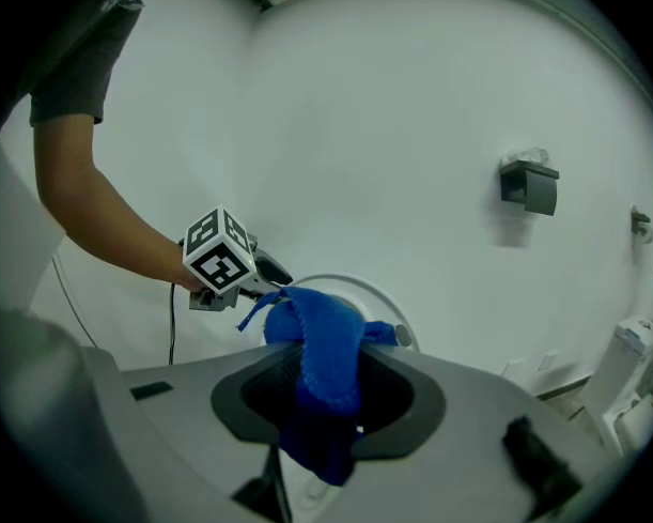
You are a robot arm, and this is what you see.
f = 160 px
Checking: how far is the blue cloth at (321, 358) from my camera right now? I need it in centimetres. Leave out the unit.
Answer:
8.4
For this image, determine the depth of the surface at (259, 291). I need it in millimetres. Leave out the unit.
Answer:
246
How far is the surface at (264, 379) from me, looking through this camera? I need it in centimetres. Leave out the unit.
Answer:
6.1
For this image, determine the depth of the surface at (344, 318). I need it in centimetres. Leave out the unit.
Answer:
10.1
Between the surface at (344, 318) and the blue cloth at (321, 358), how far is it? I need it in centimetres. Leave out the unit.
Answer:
2.9
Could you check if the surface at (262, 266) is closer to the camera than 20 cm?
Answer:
No.
